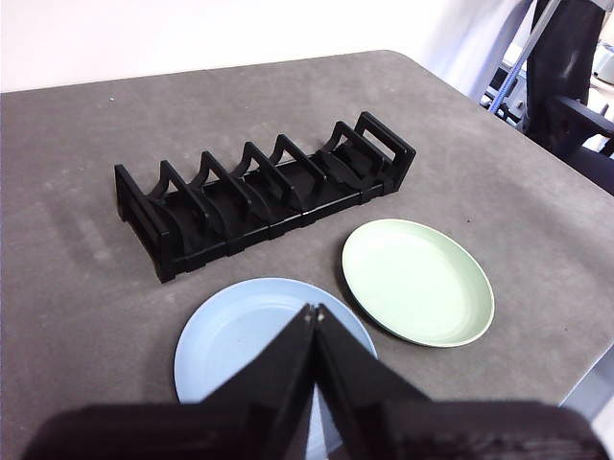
the blue plate located at (233,326) above/below tool axis (wrist cam)	0.19 m down
the blue plate located at (233,326) left/right of gripper	Left
L/R offset to the rack located at (190,225)	0.15 m left
